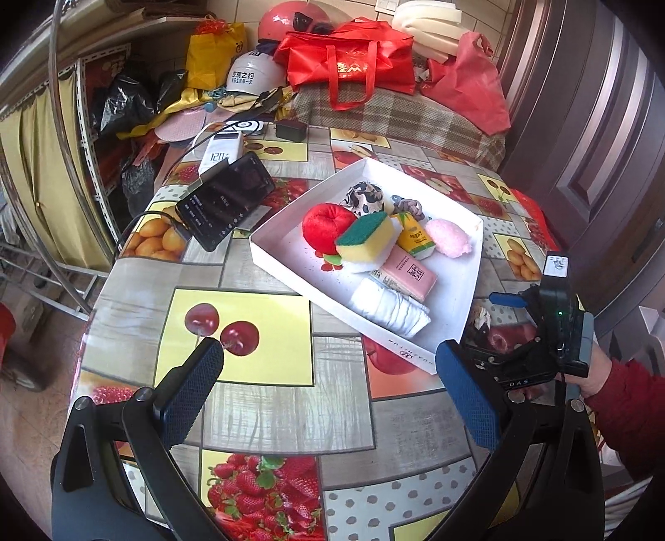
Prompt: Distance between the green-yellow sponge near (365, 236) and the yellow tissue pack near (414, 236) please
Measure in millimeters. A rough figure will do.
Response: 116 mm

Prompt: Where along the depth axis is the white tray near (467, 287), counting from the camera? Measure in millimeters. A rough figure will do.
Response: 306 mm

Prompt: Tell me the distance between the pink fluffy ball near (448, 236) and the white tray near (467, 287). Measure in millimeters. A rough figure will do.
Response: 79 mm

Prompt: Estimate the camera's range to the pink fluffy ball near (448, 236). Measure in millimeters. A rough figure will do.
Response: 339 mm

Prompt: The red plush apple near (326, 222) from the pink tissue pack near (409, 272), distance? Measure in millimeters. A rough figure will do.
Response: 113 mm

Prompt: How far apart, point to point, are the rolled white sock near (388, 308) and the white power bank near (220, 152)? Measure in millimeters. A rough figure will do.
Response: 374 mm

